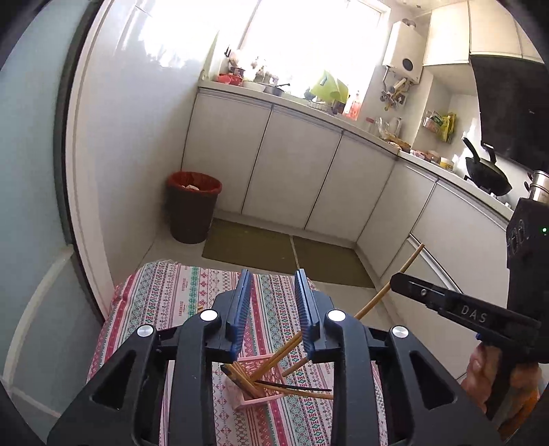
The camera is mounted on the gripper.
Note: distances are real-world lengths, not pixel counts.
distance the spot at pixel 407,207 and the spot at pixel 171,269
~3.7 ft
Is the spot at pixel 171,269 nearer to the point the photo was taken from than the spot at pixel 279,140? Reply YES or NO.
YES
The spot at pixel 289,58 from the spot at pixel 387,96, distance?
~2.8 ft
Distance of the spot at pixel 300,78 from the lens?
~4.5 ft
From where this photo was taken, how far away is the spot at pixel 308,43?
~4.0 ft
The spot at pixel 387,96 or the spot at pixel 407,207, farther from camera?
the spot at pixel 387,96
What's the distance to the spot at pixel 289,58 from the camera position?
~4.3 ft
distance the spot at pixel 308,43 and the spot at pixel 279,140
~3.5 ft
